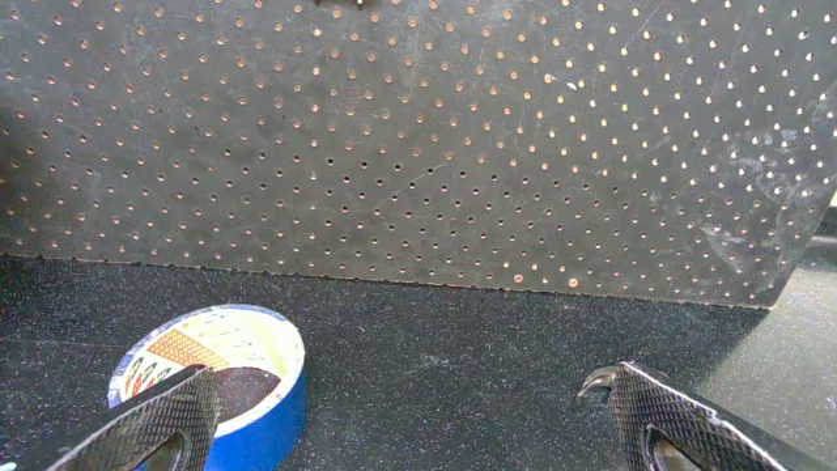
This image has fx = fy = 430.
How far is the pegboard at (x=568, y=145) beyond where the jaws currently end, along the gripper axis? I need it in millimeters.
244 millimeters
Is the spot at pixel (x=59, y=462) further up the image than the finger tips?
no
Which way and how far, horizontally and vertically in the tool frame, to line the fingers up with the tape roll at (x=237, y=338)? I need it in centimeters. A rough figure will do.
11 centimeters to the left; 10 centimeters down
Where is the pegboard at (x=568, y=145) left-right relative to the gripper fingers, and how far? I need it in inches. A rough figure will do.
4 inches to the right
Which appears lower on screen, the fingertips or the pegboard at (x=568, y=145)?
the fingertips
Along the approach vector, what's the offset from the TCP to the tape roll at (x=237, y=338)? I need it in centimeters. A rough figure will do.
12 centimeters
